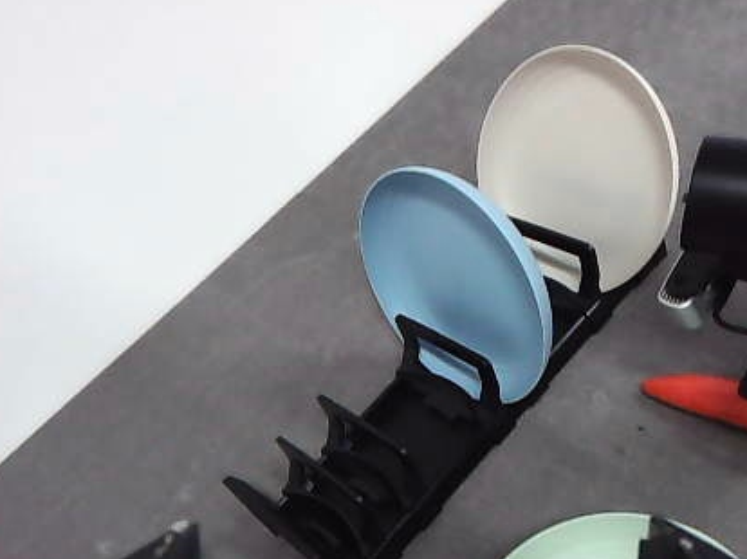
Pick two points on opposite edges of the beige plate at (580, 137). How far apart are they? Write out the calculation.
Physical size ~ 15.0 cm
Edges: (534, 223), (646, 81)
Size in the image = sqrt((646 - 534)**2 + (223 - 81)**2) = 181 px
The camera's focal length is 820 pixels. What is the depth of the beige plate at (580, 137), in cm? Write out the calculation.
Depth = focal length * physical size / size in the image = 820 * 15.0 / 181 = 68.0 cm
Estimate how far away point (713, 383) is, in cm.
60.4
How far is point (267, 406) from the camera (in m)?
0.780
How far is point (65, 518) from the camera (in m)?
0.775
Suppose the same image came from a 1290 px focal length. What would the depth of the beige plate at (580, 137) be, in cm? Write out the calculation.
Depth = focal length * physical size / size in the image = 1290 * 15.0 / 181 = 106.9 cm
